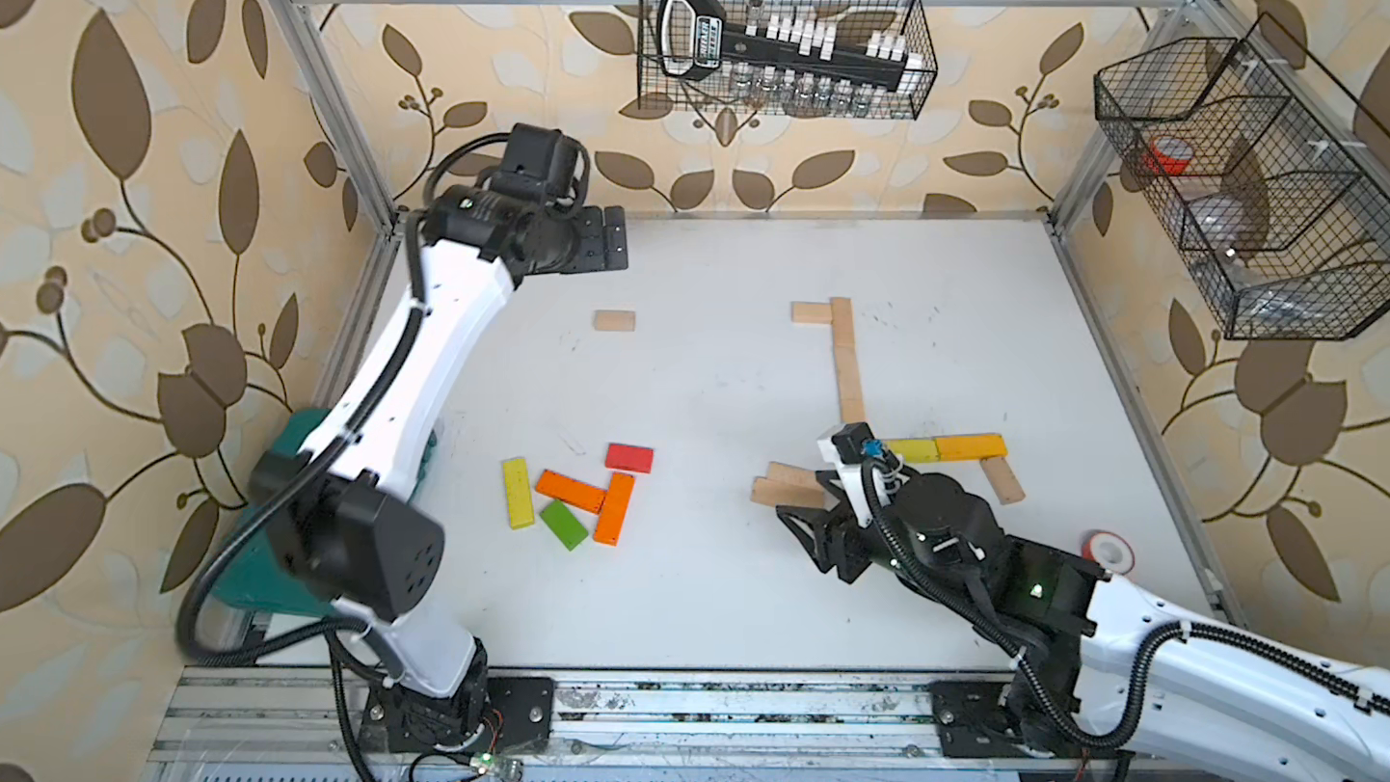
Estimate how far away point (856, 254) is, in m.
1.211
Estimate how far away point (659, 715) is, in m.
0.764
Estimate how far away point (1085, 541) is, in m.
0.866
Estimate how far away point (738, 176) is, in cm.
119.9
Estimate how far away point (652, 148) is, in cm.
115.4
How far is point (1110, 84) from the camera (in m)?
0.868
